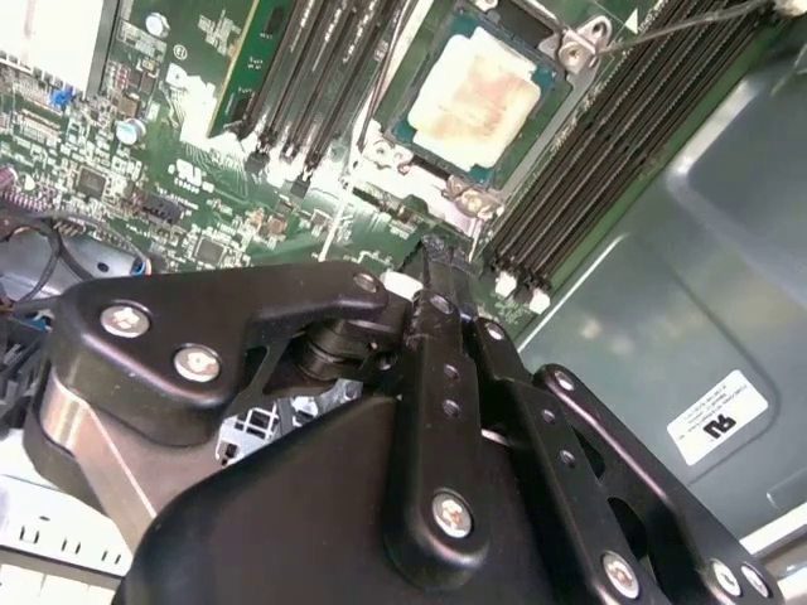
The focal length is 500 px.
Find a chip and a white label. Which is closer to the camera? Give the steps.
Chip: at (91, 183), depth ≈ 22.4 cm
White label: at (733, 403), depth ≈ 15.1 cm
Comparison: 15.1 < 22.4
Closer: white label
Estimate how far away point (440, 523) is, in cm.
6.0
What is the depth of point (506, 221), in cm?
23.5
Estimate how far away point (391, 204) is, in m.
0.231
